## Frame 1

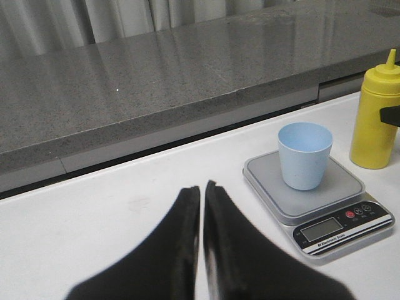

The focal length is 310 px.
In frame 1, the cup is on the right.
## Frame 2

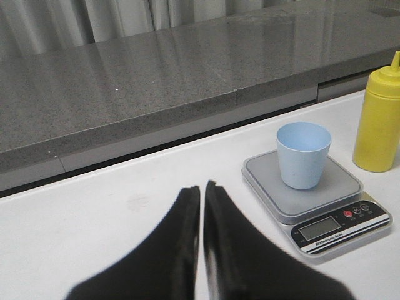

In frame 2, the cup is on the right.
